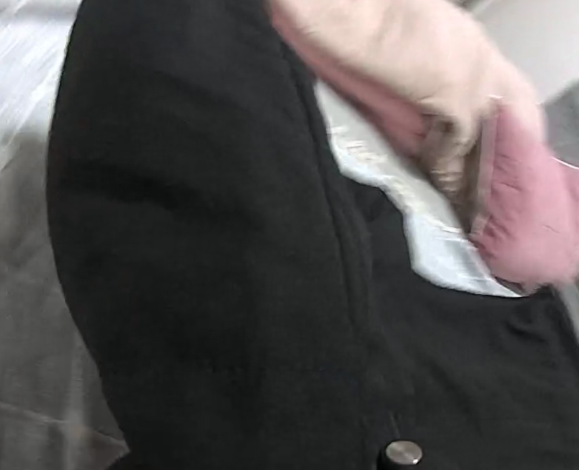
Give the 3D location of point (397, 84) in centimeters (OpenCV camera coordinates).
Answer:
(19.4, -27.0, 77.1)

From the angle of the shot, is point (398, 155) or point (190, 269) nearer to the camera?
point (190, 269)

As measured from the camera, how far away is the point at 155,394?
7.2cm

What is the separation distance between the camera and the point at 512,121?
867 mm

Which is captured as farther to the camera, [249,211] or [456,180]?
[456,180]

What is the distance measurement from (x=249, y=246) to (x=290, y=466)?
4.0 cm

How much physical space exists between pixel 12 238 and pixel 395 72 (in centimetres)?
70.7

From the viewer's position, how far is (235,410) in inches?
2.81

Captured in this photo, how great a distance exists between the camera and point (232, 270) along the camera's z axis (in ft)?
0.267

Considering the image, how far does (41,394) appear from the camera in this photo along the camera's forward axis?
177 millimetres

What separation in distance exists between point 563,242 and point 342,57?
2.399 feet

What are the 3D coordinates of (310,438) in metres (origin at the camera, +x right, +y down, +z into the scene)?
(0.004, 0.034, 0.071)

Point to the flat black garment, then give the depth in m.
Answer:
[215, 246], 0.084 m

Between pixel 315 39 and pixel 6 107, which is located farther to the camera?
pixel 315 39

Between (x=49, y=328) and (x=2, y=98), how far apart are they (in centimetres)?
16.8

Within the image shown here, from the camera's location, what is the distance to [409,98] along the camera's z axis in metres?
0.786

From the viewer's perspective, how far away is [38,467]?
154 mm

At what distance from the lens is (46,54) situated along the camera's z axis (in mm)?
310
